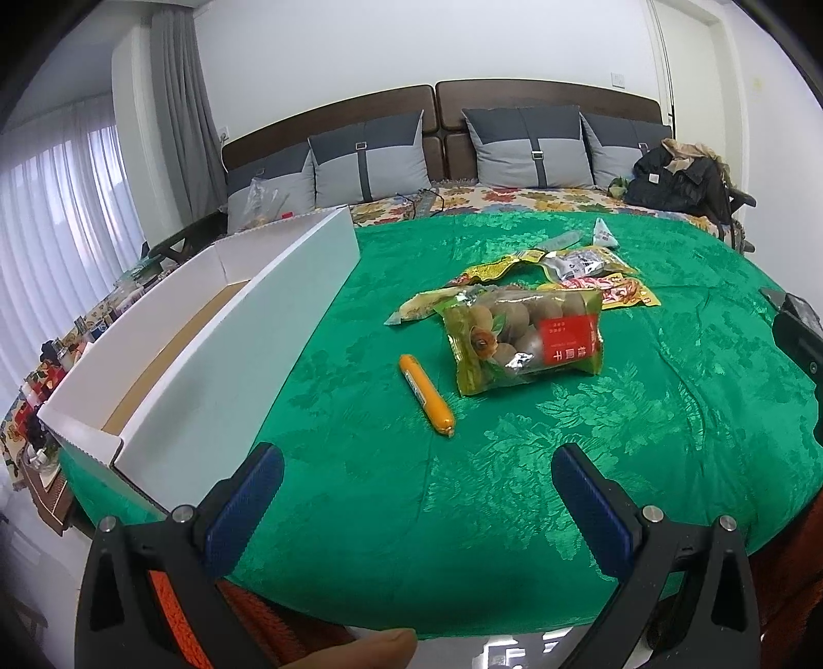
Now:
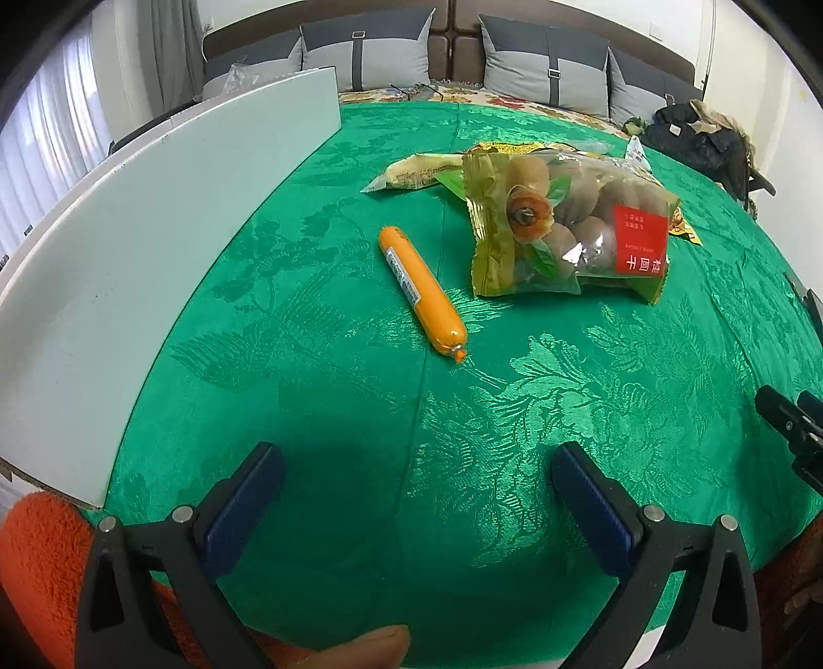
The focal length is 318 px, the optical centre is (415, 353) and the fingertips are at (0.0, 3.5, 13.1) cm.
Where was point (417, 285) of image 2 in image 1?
[424, 394]
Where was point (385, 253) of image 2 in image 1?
[404, 373]
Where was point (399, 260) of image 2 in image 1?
[413, 378]
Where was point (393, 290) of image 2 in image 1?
[411, 397]
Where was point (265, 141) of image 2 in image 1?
[308, 287]
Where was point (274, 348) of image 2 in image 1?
[339, 438]
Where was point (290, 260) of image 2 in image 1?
[341, 380]
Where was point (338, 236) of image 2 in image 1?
[372, 362]
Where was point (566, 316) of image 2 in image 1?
[525, 398]
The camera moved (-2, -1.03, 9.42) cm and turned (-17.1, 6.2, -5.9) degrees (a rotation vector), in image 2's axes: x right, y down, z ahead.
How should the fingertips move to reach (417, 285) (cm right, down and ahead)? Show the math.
In image 1: (424, 394)
Lens distortion: small
With the camera's turn undone = (424, 394) rotated by (17.1, -6.2, 5.9) degrees = (390, 297)
Parallax in x = 390 - 417 = -27 px
Pixels from centre = 390 - 415 = -25 px
Depth = (focal length · move right - pixels from centre · move ahead) / parallax = (318 · (-2) - (-25) · 9.42) / (-27) = (-636 - (-235.5)) / (-27) = -400.5 / (-27) = 14.8 cm
Right of the camera = (x - centre x) · depth / focal length = (417 - 415) · 14.8 / 318 = 0.1 cm
Down from the camera = (y - centre y) · depth / focal length = (285 - 353) · 14.8 / 318 = -3.2 cm
From the fingertips = (right, down, depth) - fingertips = (0.1, -3.2, 14.8) - (0.0, 3.5, 13.1) = (0.1, -6.7, 1.7) cm
Between the fingers? no
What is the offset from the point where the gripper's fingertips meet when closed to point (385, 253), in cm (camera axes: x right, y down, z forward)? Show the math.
In image 1: (404, 373)
Lens distortion: too large to triangulate
Depth by eye ≈ 16.6 cm
Right of the camera ≈ -1.6 cm
Down from the camera ≈ -5.4 cm
From the fingertips = (right, down, depth) - fingertips = (-1.6, -5.4, 16.6) - (0.0, 3.5, 13.1) = (-1.6, -8.9, 3.5) cm
Between the fingers? no
